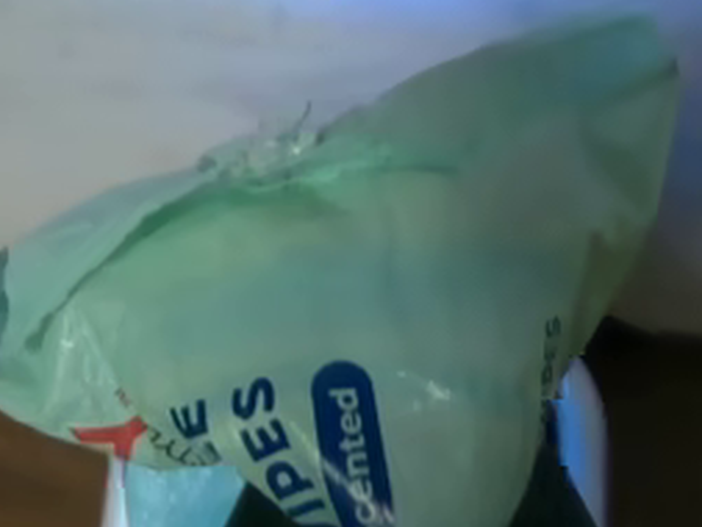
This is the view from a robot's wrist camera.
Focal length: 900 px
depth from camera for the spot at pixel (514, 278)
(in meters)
About 0.083m.

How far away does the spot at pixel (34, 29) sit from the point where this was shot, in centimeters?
About 20.6cm.

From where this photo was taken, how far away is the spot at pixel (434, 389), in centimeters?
About 7.6cm.

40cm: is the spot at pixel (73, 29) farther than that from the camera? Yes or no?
No.

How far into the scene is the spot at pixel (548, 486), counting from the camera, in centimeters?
About 7.9cm.

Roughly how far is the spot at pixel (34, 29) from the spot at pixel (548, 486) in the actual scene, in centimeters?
About 17.2cm.

